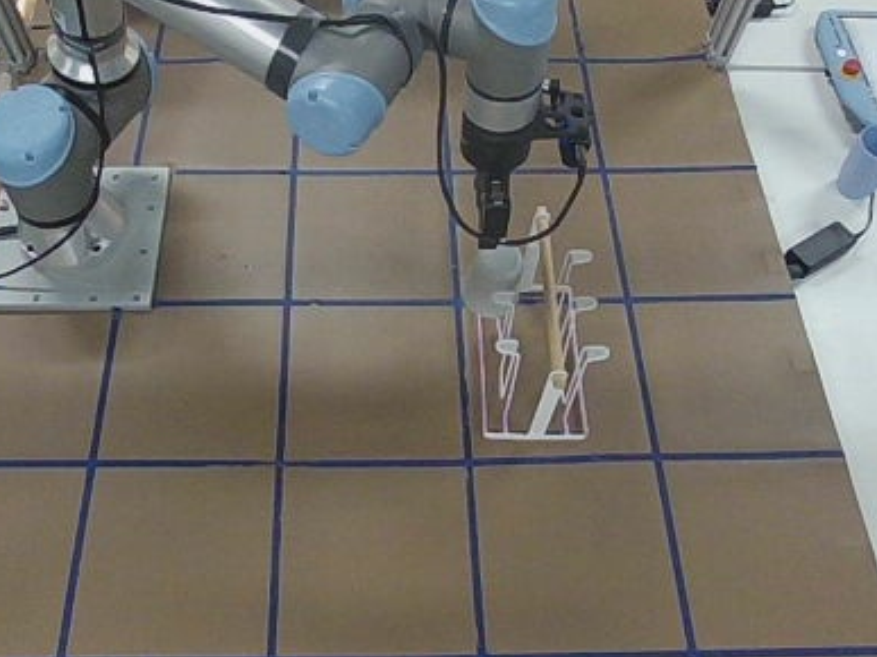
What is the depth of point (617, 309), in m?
1.169
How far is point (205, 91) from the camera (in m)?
1.383
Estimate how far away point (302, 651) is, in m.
0.951
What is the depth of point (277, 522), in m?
1.026
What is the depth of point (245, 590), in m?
0.983
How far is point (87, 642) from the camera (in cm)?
95.7
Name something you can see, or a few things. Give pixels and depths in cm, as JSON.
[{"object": "black power adapter", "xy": [812, 252], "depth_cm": 127.9}]
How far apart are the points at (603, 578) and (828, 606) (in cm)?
25.6
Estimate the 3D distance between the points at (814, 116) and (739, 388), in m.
0.638
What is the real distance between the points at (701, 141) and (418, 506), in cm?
75.4
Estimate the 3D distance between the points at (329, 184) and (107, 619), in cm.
69.1
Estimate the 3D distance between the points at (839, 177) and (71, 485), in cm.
126.6
